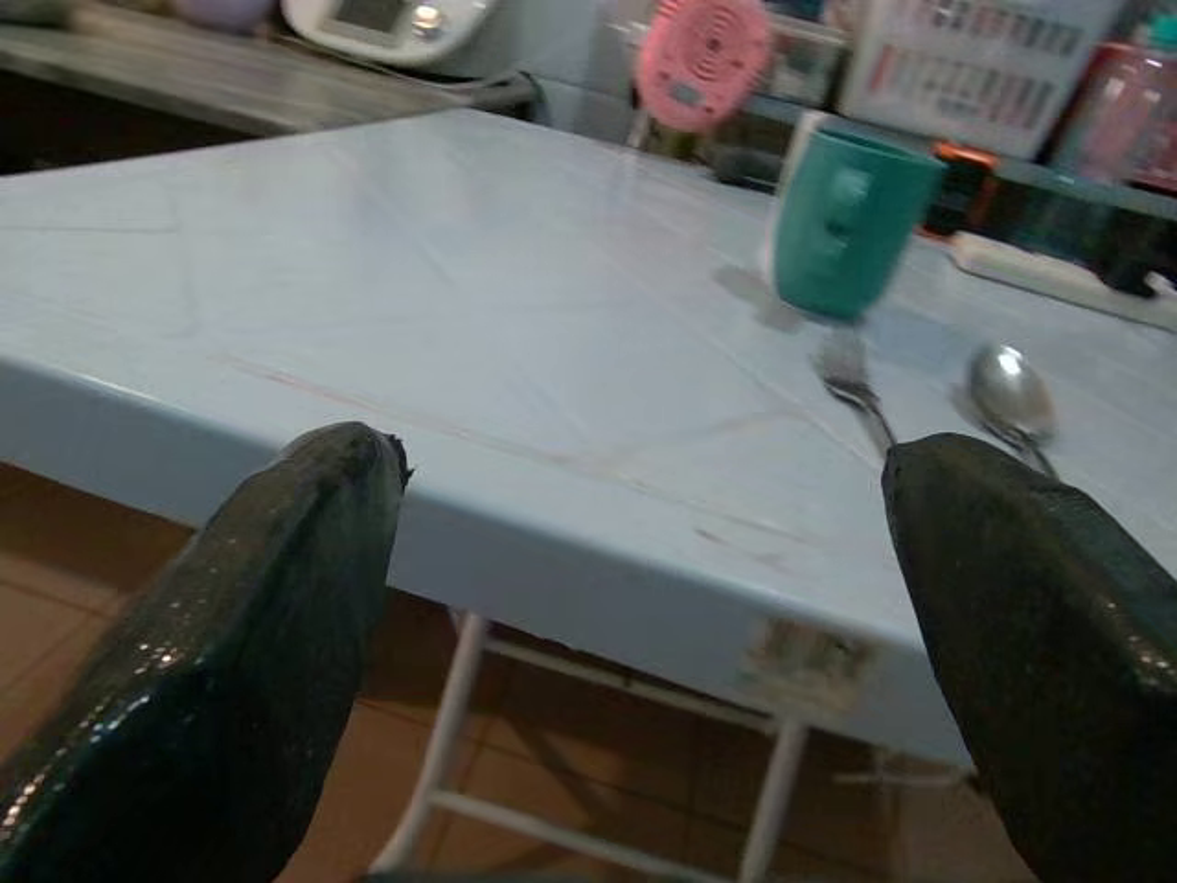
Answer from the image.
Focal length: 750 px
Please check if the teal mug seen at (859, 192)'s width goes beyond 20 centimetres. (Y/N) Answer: N
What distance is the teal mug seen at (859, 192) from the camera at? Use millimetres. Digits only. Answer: 364
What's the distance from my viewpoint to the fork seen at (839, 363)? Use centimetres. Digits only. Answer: 36.0
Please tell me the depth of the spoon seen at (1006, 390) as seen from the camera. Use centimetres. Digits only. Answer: 33.4
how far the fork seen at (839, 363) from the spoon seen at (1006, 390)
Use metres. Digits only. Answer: 0.073
